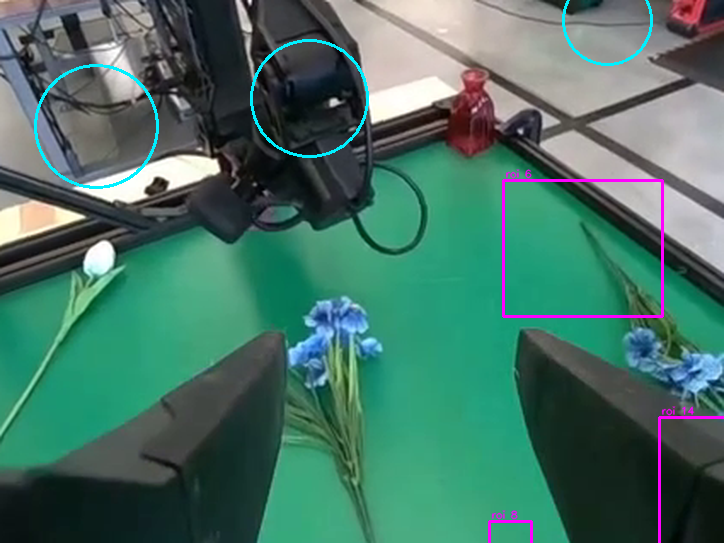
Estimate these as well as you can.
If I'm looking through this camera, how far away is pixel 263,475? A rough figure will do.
9 cm
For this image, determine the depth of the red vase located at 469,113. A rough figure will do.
76 cm
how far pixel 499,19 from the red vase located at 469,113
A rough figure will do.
287 cm
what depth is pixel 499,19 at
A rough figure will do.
325 cm
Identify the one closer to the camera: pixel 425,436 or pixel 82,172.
pixel 425,436
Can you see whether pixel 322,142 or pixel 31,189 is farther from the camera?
pixel 31,189
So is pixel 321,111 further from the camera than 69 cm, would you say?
no
